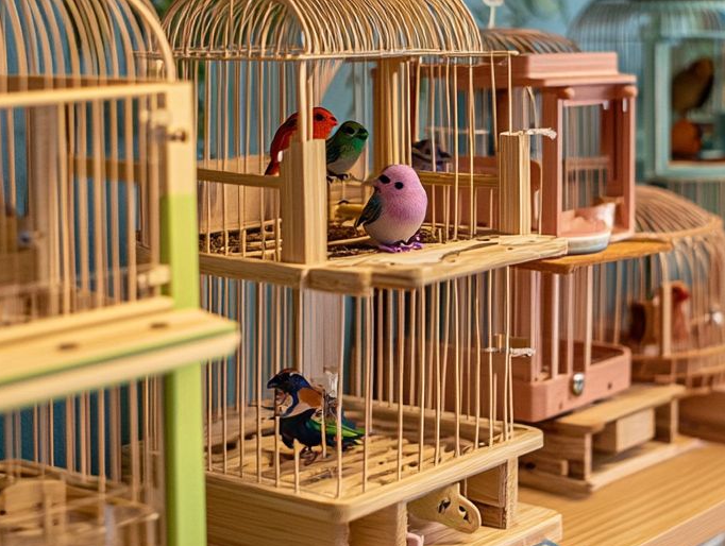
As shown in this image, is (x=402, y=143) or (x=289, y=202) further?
(x=402, y=143)

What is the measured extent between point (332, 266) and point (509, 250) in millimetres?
163

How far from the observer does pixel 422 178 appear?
4.34ft

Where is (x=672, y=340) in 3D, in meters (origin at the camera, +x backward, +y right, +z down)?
(-1.69, 0.37, 0.08)

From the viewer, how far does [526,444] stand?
4.22ft

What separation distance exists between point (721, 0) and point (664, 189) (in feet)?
0.84

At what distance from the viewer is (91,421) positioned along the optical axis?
1.44 meters

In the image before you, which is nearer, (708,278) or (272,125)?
(272,125)

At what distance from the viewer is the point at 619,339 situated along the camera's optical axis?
1754 mm

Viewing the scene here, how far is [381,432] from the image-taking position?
1315 mm

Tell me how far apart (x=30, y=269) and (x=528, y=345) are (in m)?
0.63

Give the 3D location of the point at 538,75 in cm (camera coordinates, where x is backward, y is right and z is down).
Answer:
(-135, 17, -19)

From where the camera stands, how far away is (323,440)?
3.91ft

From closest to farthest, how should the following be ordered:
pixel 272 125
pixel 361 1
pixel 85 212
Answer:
pixel 85 212 < pixel 361 1 < pixel 272 125

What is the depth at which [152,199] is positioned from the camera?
978 mm

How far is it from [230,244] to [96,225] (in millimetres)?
279

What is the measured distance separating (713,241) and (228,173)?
2.51 ft

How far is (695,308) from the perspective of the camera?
5.66 feet

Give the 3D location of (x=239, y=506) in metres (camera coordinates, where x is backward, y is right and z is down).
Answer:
(-1.18, -0.10, 0.19)

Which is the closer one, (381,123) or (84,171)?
(84,171)

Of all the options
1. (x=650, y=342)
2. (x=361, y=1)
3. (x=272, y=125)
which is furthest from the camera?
(x=650, y=342)

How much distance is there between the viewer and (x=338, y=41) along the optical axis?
1.14 meters

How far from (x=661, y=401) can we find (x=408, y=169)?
1.91ft
